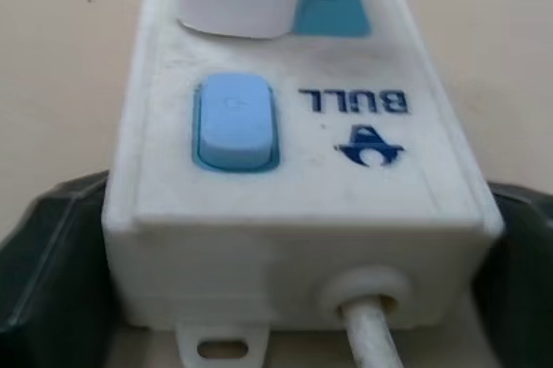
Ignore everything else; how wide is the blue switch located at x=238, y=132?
Around 1.1 cm, I'd say.
